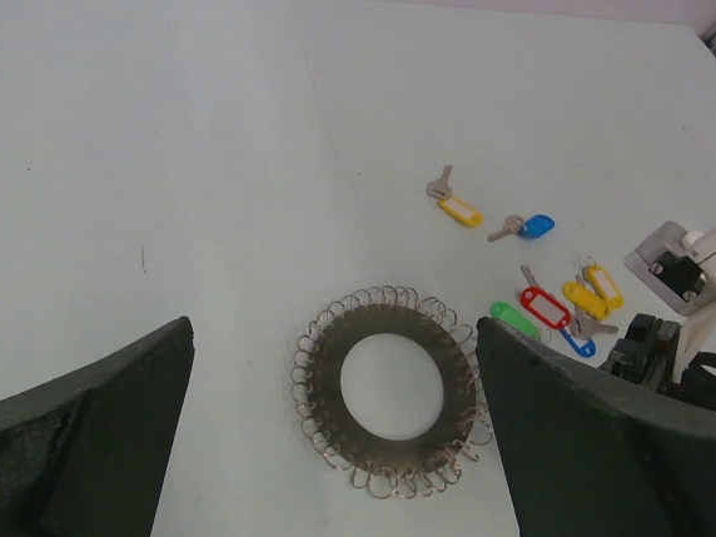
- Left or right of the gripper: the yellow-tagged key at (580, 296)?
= right
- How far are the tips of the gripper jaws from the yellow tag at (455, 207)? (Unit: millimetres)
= 363
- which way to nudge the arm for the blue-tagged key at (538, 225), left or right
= right
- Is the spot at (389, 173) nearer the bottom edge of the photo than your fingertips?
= no
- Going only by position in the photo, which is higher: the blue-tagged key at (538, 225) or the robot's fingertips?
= the blue-tagged key at (538, 225)
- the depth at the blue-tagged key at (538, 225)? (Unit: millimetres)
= 490
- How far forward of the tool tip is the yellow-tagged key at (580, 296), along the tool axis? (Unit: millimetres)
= 195
